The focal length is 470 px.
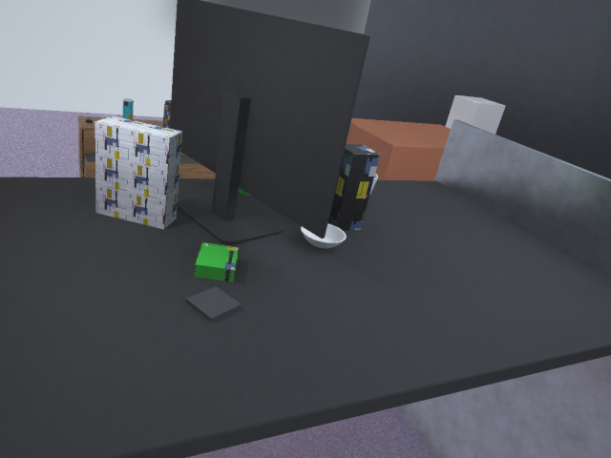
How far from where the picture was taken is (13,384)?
54.5cm

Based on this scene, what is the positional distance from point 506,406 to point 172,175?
1181mm

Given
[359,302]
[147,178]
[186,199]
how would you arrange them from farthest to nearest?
[186,199] → [147,178] → [359,302]

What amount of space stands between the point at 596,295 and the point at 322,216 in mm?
665

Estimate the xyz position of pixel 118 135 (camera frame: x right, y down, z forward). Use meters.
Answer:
(-0.364, -0.181, 0.893)

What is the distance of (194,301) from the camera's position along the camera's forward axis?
74.9 centimetres

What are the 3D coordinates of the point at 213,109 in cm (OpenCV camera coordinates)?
(-20.6, -26.6, 103.0)

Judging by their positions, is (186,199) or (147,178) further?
(186,199)

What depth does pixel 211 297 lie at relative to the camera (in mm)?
767

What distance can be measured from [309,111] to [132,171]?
1.236 ft

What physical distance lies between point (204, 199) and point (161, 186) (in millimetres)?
197

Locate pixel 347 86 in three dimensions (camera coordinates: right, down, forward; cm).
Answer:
(6.5, -23.0, 75.8)

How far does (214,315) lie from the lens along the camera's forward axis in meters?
0.726

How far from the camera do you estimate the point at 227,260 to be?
843 millimetres

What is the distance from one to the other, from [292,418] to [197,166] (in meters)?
2.116

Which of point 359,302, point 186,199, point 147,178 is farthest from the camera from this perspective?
point 186,199

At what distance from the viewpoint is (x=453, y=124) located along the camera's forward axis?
1567 mm

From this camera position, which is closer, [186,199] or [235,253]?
[235,253]

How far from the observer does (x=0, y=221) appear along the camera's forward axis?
86.8 cm

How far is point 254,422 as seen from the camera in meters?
0.567

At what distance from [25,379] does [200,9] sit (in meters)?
0.803

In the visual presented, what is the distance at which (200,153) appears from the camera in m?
1.097

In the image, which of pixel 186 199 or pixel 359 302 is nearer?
pixel 359 302
